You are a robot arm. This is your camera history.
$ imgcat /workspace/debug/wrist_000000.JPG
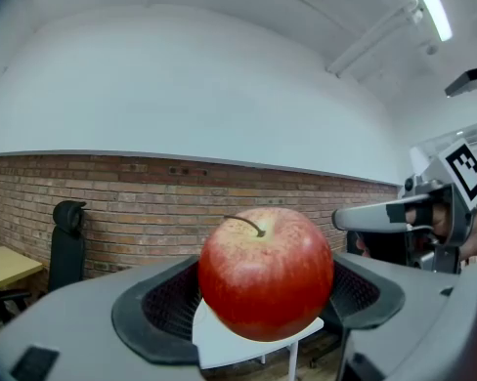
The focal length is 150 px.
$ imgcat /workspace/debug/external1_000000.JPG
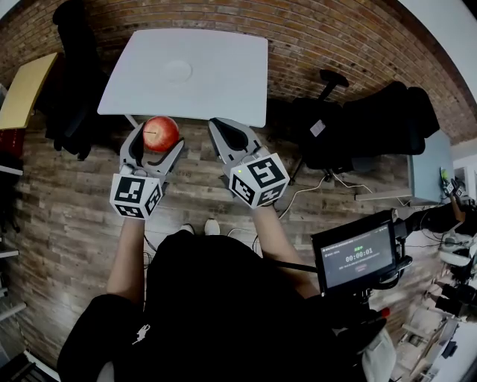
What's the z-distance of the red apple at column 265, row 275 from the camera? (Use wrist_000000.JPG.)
5.4 cm
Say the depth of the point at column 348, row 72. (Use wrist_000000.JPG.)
143.5 cm
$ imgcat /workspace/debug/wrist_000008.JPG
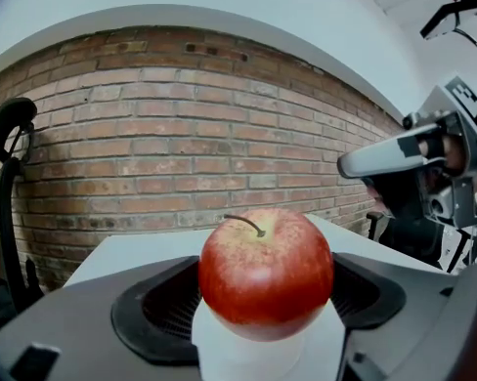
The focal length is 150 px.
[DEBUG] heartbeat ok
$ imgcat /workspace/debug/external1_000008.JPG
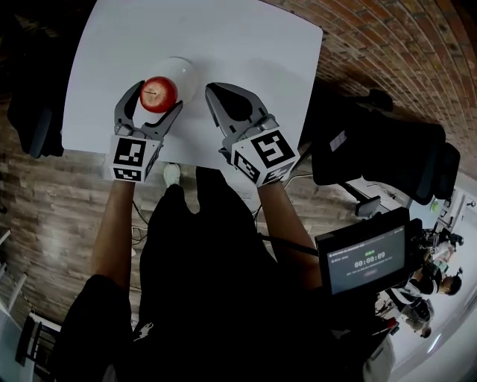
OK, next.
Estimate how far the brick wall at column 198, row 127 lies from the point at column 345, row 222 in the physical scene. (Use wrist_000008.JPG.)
89.1 cm
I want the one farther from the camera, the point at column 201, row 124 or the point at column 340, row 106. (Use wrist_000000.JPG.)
the point at column 340, row 106
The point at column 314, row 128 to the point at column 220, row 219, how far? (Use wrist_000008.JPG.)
54.5 cm
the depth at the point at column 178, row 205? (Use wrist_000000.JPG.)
84.7 cm
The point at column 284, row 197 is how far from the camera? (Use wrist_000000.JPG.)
103.6 cm
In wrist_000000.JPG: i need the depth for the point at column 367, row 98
150.5 cm
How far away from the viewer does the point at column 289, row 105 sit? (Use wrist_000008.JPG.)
50.9 cm
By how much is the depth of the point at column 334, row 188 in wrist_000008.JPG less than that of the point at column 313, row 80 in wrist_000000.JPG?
49.6 cm
